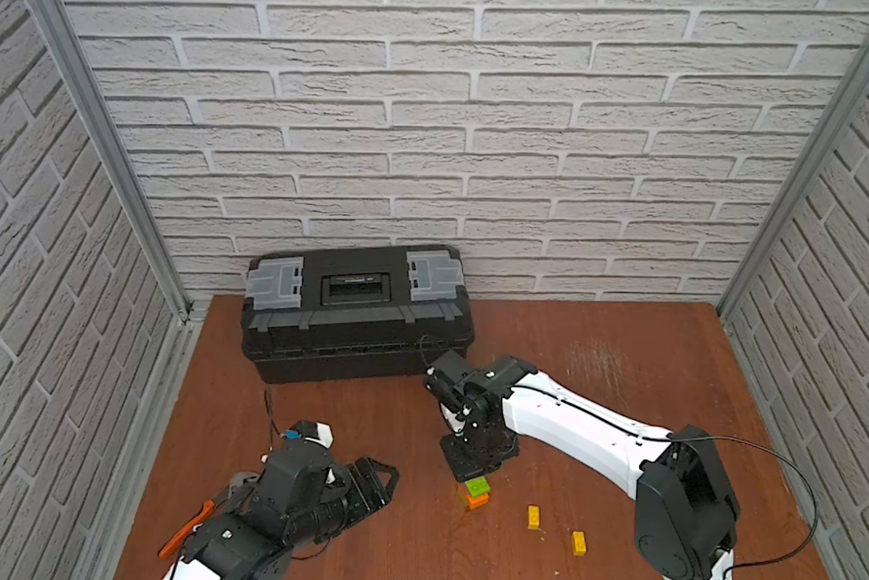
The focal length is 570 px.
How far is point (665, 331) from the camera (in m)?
1.219
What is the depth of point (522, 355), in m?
1.154
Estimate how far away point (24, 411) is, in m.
0.776
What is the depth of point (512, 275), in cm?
121.0
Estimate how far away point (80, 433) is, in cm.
91.4
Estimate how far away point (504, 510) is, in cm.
94.2
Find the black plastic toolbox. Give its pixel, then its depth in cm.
(381, 310), 98.3 cm
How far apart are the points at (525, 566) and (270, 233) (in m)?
0.773
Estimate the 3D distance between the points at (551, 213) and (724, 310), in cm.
46.5
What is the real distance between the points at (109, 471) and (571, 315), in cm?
95.0
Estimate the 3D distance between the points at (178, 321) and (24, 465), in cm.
53.3
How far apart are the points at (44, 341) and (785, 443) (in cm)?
126.3
